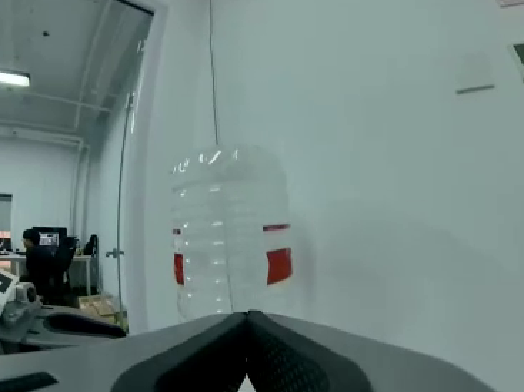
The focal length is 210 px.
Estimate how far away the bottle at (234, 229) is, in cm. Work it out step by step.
True size ≈ 20.7 cm
Edge pixels: (173, 236), (288, 223)
Size in pixels = sqrt((288 - 173)^2 + (236 - 223)^2) = 116 px
Distance = focal length * true size / size in pixels = 210 * 20.7 / 116 = 37.5 cm
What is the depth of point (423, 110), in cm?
35.1
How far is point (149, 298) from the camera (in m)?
0.77
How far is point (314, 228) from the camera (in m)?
0.53
